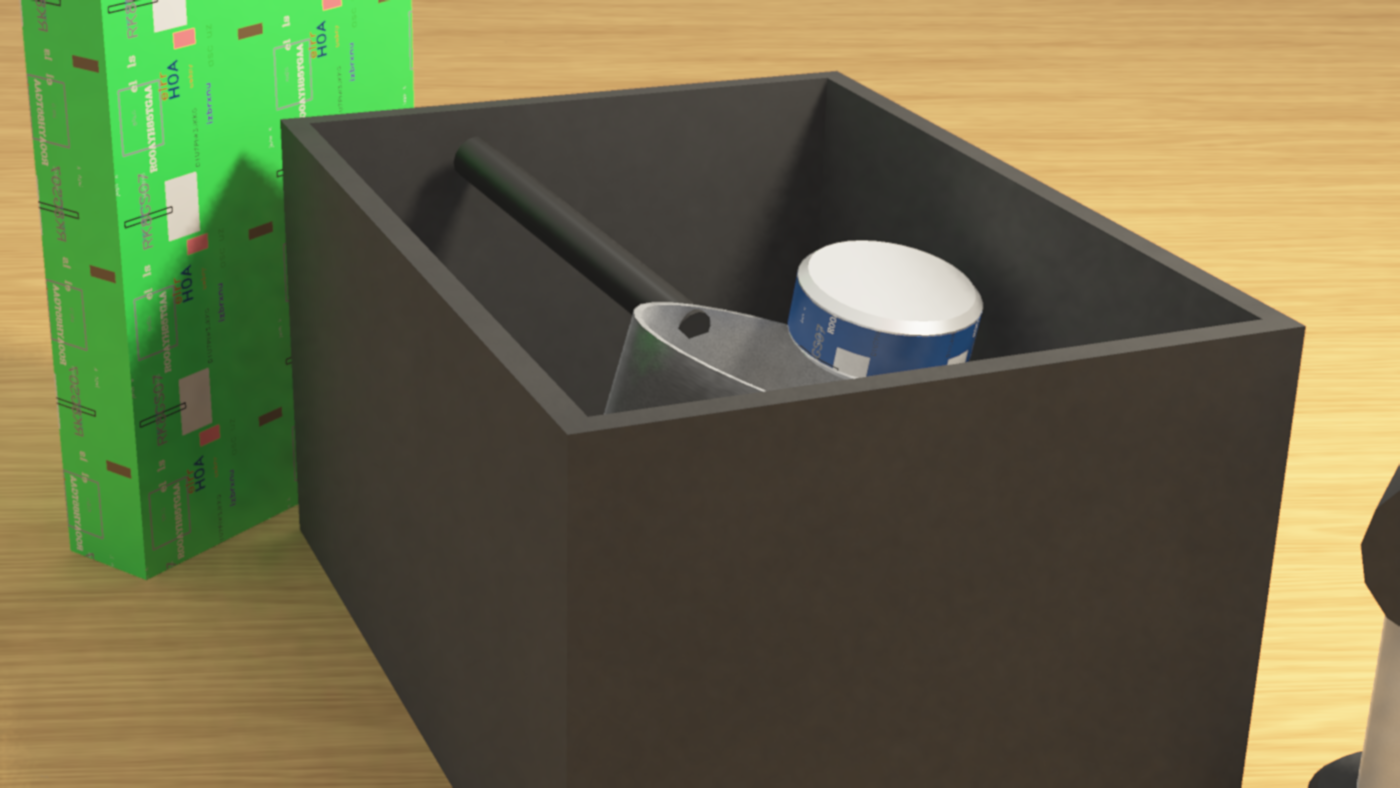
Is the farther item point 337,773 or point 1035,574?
point 337,773

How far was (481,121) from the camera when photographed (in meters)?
1.111

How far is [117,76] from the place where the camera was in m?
1.016

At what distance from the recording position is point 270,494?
117.2cm

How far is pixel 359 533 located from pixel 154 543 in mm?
129

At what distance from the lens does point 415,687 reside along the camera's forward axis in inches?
38.67

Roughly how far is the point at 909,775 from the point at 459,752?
19.2 centimetres

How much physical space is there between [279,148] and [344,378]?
15.1cm

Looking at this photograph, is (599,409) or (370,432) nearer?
(370,432)

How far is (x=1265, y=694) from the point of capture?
3.397 feet

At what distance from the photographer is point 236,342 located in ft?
3.684

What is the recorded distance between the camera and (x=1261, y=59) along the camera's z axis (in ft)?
7.038

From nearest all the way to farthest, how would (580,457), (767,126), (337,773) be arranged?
(580,457)
(337,773)
(767,126)

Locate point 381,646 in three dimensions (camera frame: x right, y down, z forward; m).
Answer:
(-0.146, 0.116, 1.031)

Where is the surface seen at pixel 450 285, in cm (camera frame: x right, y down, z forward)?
(-9.7, -4.2, 87.4)

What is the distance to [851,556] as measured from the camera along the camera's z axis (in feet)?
2.659

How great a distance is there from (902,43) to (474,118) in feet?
3.673

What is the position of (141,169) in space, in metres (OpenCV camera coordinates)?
(-0.259, -0.104, 1.041)

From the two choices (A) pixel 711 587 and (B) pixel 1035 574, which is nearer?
(A) pixel 711 587

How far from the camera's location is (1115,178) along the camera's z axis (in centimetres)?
177.6

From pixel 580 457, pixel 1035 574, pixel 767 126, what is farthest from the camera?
pixel 767 126

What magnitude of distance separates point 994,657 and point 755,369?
22.9 centimetres

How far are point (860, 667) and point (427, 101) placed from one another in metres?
1.193
